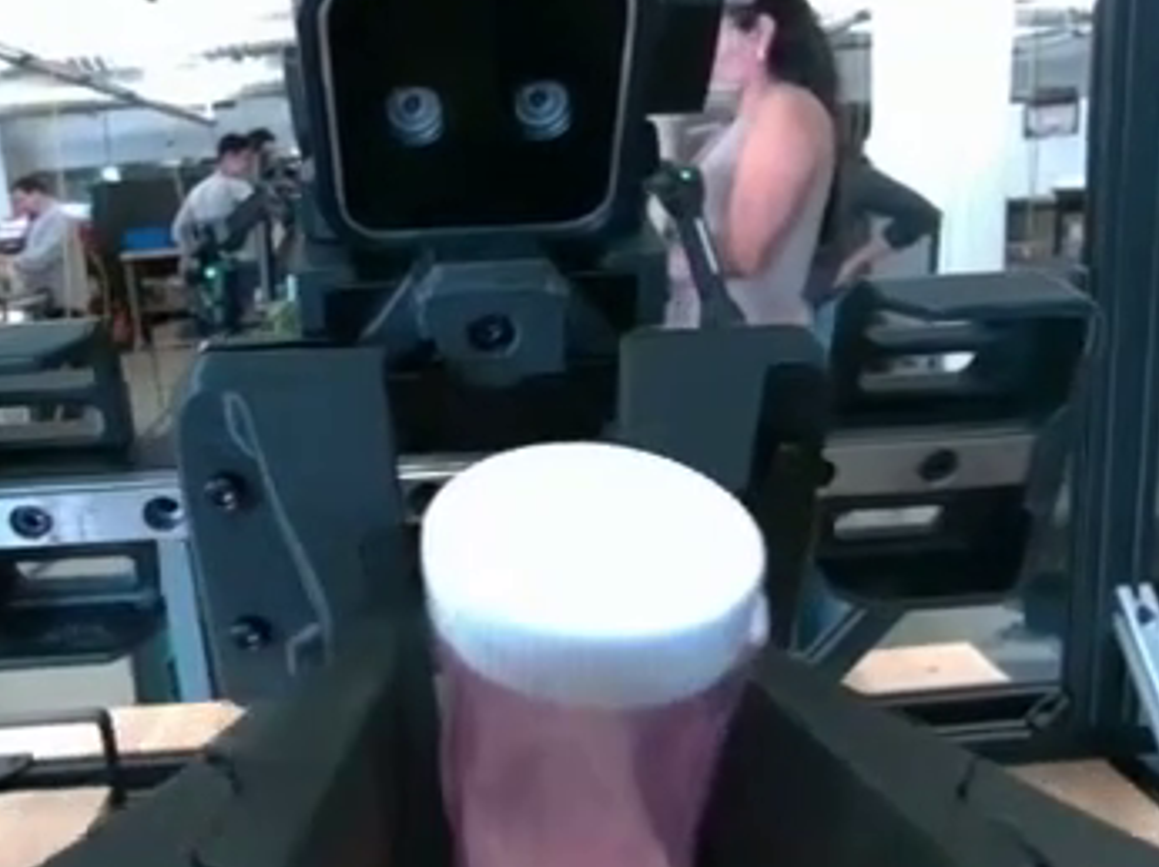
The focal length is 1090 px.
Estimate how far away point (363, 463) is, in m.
0.145
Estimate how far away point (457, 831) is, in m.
0.097
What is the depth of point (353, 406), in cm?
14.7
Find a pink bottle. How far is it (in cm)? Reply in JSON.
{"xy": [591, 547], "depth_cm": 8.7}
